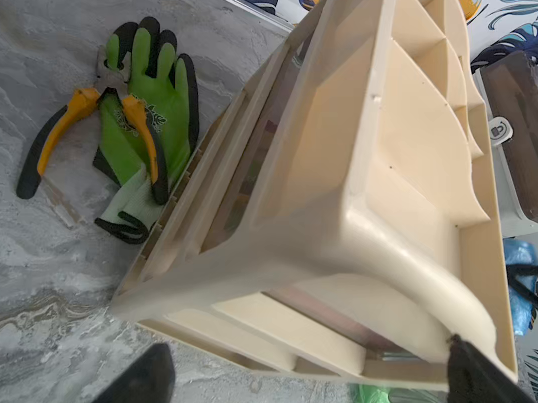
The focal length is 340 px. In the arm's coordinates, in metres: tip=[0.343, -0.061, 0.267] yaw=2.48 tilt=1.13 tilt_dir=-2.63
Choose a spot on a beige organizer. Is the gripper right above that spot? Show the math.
Beige organizer: at (362, 211)
Spot straight below the gripper: (109, 370)
Gap right in the image ~ -0.006 m (measured in the arm's xy plane; from this camera angle, the point appears right of the landing spot)
Gap up in the image ~ 0.034 m
Image right, in the arm's axes = (cos(yaw), sin(yaw)) = (cos(2.48), sin(2.48)) = (-0.789, 0.614)
Image up, in the arm's axes = (-sin(yaw), cos(yaw)) = (-0.614, -0.789)
Move = gap right * image right + gap up * image up = -0.006 * (-0.789, 0.614) + 0.034 * (-0.614, -0.789) = (-0.016, -0.031) m
New position = tip + move = (0.343, -0.061) + (-0.016, -0.031) = (0.327, -0.092) m
Distance to move = sqrt((-0.016)**2 + (-0.031)**2) = 0.035 m
Lined up (within 0.02 m)? 0.035 >= 0.02, so no
